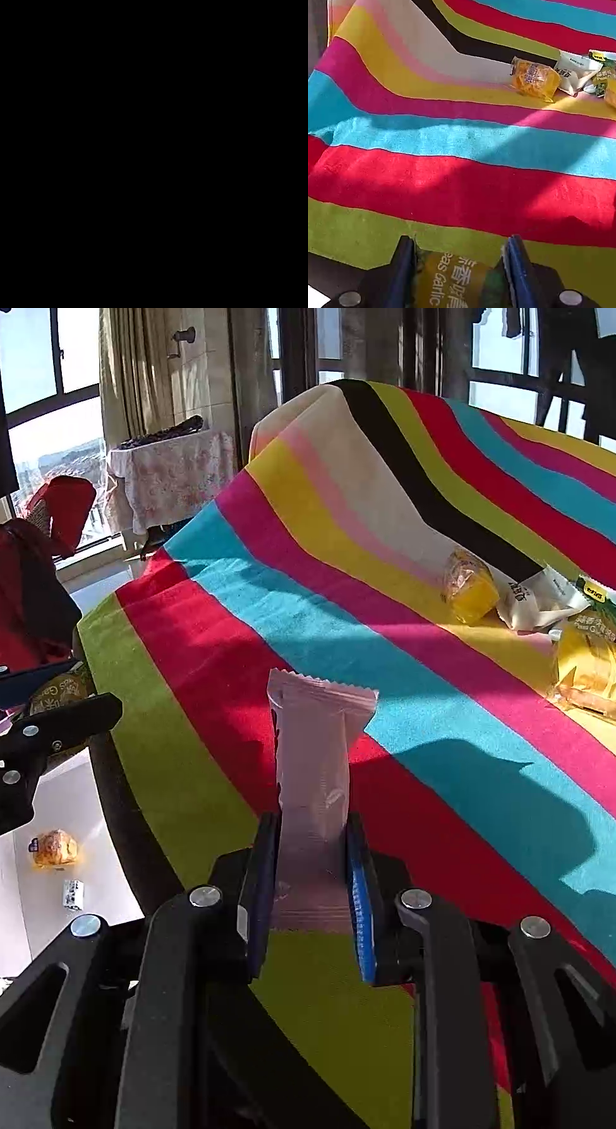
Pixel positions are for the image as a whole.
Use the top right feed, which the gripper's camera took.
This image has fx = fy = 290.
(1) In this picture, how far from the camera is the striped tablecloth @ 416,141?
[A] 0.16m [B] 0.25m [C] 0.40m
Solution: B
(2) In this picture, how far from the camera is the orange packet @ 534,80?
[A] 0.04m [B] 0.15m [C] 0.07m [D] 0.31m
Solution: D
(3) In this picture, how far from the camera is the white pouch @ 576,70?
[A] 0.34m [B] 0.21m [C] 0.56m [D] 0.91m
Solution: A
